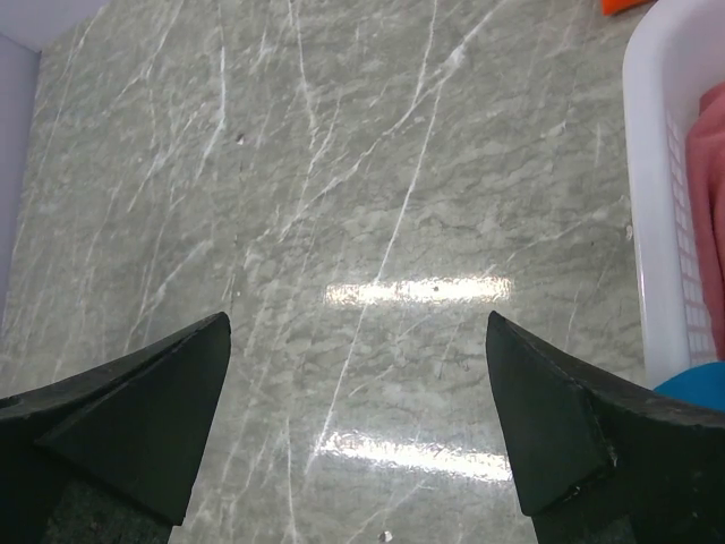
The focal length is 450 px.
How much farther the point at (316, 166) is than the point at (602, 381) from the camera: thirty-one centimetres.
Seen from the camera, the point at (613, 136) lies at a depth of twenty-eight centimetres.
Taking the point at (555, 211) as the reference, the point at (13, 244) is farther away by forty-three centimetres.
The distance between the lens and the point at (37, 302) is sixty-three centimetres.
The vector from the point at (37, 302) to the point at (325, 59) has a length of fifty-four centimetres.
